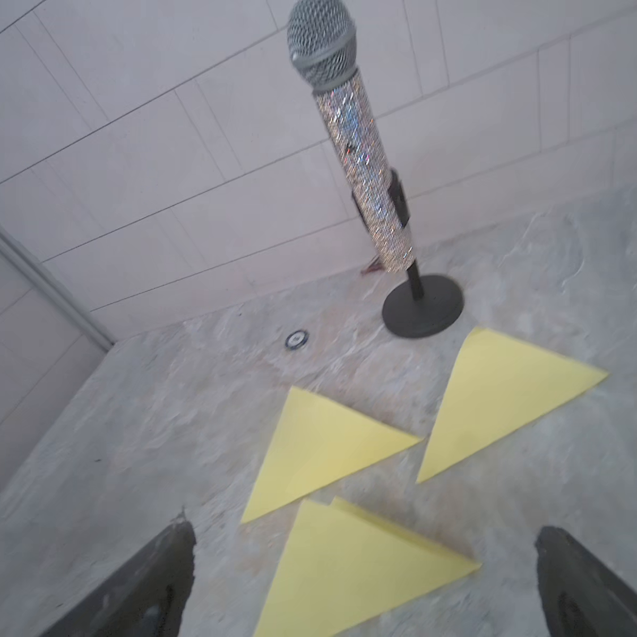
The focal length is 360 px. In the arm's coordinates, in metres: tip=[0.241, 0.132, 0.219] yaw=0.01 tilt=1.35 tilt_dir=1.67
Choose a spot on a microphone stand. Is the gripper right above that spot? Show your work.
Microphone stand: pixel (422, 309)
Where the gripper would land: below the image
Error right in the image ≈ 0.003 m
Error up in the image ≈ 0.349 m
Image right, in the arm's axes = (cos(yaw), sin(yaw)) = (cos(0.01), sin(0.01)) = (1.000, 0.010)
Image up, in the arm's axes = (-sin(yaw), cos(yaw)) = (-0.010, 1.000)
Move = error right × image right + error up × image up = 0.003 × (1.000, 0.010) + 0.349 × (-0.010, 1.000) = (0.000, 0.349) m
New position = tip + move = (0.241, 0.132) + (0.000, 0.349) = (0.241, 0.481) m
Distance to move = √(0.000² + 0.349²) = 0.349 m
Lined up (within 0.02 m)? 0.349 ≥ 0.02, so no
